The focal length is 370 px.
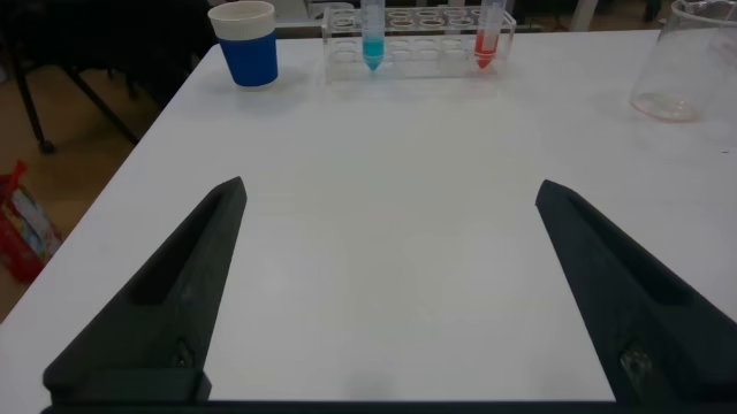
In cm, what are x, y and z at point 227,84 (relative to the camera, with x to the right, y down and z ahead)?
(-18.1, -16.3, 49.9)

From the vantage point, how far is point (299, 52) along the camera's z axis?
57.1cm

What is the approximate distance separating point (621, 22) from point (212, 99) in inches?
130.20

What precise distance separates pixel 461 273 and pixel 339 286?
0.291 feet

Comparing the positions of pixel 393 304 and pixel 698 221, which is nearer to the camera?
pixel 393 304

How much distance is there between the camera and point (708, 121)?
41.1 centimetres

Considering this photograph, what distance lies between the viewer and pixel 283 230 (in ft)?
0.997

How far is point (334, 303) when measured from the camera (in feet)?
0.835

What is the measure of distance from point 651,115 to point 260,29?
0.456 meters

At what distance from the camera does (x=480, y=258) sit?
0.279m

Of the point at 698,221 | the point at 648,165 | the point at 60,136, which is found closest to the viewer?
the point at 698,221

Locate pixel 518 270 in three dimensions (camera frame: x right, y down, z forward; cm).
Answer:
(11.4, 4.7, 27.0)

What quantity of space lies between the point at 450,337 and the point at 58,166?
6.363 feet

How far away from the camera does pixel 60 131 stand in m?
1.789

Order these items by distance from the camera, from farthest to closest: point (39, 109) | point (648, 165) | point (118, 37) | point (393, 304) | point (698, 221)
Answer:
point (39, 109) → point (118, 37) → point (648, 165) → point (698, 221) → point (393, 304)

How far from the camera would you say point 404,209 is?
319 mm

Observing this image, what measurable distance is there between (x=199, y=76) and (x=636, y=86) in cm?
55.5

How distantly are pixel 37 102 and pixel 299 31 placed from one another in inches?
58.57

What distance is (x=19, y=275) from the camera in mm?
1087

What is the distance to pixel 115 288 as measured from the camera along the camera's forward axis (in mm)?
268

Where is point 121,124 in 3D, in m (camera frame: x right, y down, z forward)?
(-0.921, -0.311, 1.413)

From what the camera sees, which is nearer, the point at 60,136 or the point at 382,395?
the point at 382,395

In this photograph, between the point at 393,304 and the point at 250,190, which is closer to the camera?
the point at 393,304
